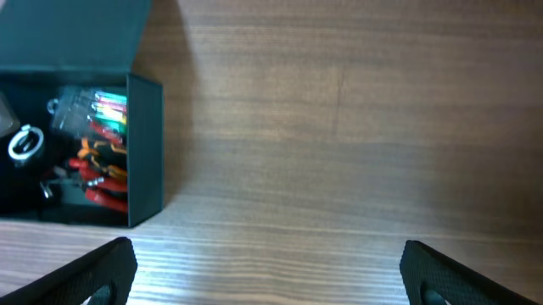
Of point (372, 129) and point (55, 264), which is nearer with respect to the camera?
point (372, 129)

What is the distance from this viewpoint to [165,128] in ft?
1.26

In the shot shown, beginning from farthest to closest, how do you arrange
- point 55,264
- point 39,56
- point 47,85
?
1. point 55,264
2. point 47,85
3. point 39,56

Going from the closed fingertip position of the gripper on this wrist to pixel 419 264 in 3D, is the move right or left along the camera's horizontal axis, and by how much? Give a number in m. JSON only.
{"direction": "right", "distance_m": 0.047}

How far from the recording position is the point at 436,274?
0.08 meters

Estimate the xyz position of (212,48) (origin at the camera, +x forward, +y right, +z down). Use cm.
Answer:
(37.2, -7.6, -14.0)

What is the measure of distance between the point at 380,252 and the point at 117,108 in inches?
15.87

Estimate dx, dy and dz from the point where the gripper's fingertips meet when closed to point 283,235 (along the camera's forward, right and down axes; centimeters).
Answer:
(28.6, 2.1, 8.2)

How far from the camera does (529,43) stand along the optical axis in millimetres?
340

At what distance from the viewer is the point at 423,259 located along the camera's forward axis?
0.08 meters

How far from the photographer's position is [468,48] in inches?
13.61

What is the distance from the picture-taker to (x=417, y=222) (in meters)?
0.36

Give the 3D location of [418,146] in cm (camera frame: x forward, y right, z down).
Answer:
(35.9, 19.6, -0.6)

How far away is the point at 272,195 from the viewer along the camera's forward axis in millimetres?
379

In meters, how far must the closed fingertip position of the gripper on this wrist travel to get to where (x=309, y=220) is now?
0.29

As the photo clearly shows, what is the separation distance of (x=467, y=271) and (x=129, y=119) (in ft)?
1.06

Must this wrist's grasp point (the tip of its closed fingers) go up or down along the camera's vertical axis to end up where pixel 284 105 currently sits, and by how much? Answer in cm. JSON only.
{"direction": "up", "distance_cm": 9.7}

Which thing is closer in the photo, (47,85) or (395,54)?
(395,54)

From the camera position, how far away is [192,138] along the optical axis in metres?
0.38

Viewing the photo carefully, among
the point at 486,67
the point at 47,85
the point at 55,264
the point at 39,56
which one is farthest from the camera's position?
the point at 55,264

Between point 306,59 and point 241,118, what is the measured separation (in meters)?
0.12

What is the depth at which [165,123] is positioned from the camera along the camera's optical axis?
0.38 meters

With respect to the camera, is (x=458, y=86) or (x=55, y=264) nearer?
(x=458, y=86)

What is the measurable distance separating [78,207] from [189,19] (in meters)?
0.31

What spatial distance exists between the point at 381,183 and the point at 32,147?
0.45m

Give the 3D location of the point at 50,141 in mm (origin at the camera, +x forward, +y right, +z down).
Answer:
(366, -293, -13)

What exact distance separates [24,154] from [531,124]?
0.64m
